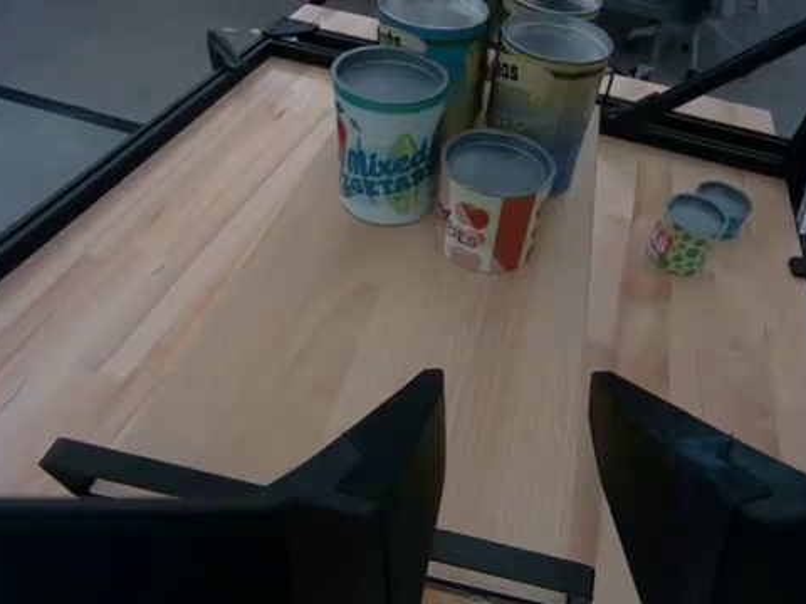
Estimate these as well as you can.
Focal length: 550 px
Would pulling the green-dotted can at [692, 225] toward the teal can at [434, 27] mean dragging it to the left in the image?
Answer: yes
If the picture were rotated 90 degrees to the right, would the silver-topped can at [553, 47] sit above or below the green-dotted can at [692, 225]?
Answer: above
Suppose someone insists the green-dotted can at [692, 225] is not closer to the camera than the teal can at [434, 27]. Are they right or wrong?
Answer: right
Scanning the photo from top to bottom, do you reach the teal can at [434, 27] before the green-dotted can at [692, 225]?
Answer: yes
